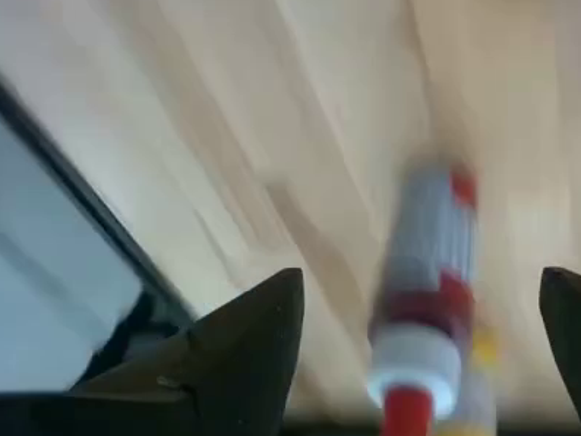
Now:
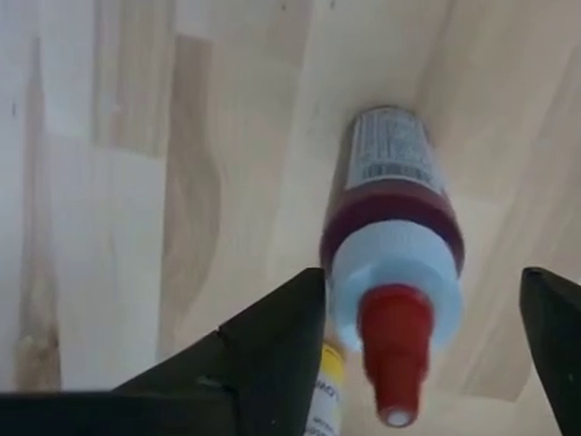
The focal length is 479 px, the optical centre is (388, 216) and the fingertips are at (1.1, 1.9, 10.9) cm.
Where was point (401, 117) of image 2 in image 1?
[430, 165]
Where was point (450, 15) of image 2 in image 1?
[428, 73]
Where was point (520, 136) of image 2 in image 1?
[548, 137]
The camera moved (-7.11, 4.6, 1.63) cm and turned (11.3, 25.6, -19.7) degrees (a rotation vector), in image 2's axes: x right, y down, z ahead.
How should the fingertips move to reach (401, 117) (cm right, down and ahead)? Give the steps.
In image 1: (430, 165)
Lens distortion: small
Corrected for the turn = (430, 165) rotated by (-11.3, -25.6, 19.7) degrees = (211, 239)
Parallax in x = 211 - 401 = -190 px
Pixels from centre = 211 - 388 = -177 px
Depth = (focal length * move right - pixels from centre * move ahead) / parallax = (479 * (-7.11) - (-177) * 1.63) / (-190) = (-3405.69 - (-288.51)) / (-190) = -3117.18 / (-190) = 16.4 cm
Right of the camera = (x - centre x) * depth / focal length = (401 - 388) * 16.4 / 479 = 0.4 cm
Down from the camera = (y - centre y) * depth / focal length = (117 - 216) * 16.4 / 479 = -3.4 cm
Offset = (right, down, depth) - fingertips = (0.4, -3.4, 16.4) - (1.1, 1.9, 10.9) = (-0.7, -5.3, 5.5) cm
Is that point where the fingertips would close? no
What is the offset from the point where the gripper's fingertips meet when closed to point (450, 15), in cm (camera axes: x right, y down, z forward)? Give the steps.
In image 1: (428, 73)
Lens distortion: small
Corrected for the turn = (428, 73) rotated by (-11.3, -25.6, 19.7) degrees = (244, 151)
Parallax in x = 244 - 450 = -206 px
Pixels from centre = 244 - 388 = -144 px
Depth = (focal length * move right - pixels from centre * move ahead) / parallax = (479 * (-7.11) - (-144) * 1.63) / (-206) = (-3405.69 - (-234.72)) / (-206) = -3170.97 / (-206) = 15.4 cm
Right of the camera = (x - centre x) * depth / focal length = (450 - 388) * 15.4 / 479 = 2.0 cm
Down from the camera = (y - centre y) * depth / focal length = (15 - 216) * 15.4 / 479 = -6.5 cm
Offset = (right, down, depth) - fingertips = (2.0, -6.5, 15.4) - (1.1, 1.9, 10.9) = (0.9, -8.4, 4.5) cm
Is that point where the fingertips would close? no
